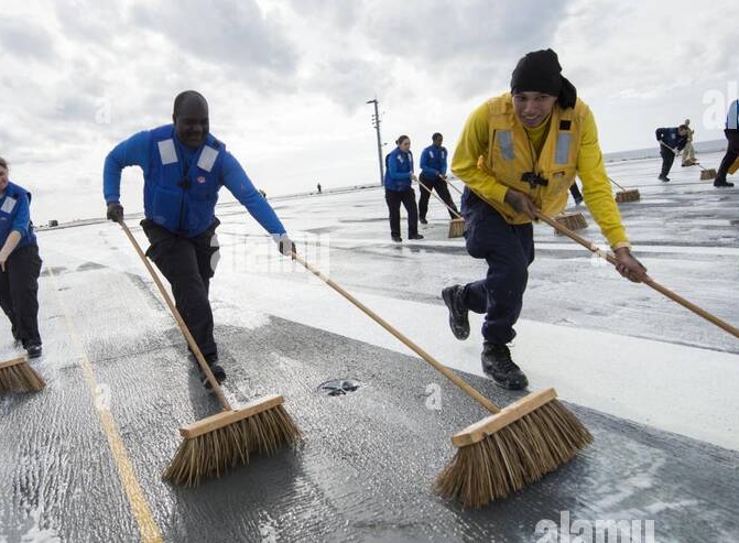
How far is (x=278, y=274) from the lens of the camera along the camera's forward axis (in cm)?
922

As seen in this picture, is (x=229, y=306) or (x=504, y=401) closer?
(x=504, y=401)

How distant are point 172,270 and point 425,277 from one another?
4.07 meters

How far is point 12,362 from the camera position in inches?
170

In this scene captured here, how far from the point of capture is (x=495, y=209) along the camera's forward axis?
383 cm

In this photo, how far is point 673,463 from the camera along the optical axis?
2665mm

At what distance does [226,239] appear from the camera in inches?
688

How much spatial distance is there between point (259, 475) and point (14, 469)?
1.57m

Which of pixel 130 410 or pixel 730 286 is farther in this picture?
pixel 730 286

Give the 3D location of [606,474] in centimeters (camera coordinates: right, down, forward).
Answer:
(101, 91, 262)

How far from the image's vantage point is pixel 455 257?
9116mm

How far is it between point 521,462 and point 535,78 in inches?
82.3

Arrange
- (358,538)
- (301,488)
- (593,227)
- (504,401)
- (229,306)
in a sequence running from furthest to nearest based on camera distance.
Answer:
(593,227)
(229,306)
(504,401)
(301,488)
(358,538)

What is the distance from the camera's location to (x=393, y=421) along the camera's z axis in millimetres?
3342

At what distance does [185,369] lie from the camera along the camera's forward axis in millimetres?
4640

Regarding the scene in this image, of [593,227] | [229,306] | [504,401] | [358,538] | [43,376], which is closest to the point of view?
[358,538]

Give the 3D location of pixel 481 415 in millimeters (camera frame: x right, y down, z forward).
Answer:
(624, 869, 3379)

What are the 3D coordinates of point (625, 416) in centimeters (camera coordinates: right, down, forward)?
(130, 79, 317)

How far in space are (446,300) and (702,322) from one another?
1.94m

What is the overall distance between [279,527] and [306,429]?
0.99m

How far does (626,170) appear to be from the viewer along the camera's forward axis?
34.9 meters

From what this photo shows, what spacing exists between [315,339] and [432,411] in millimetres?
1961
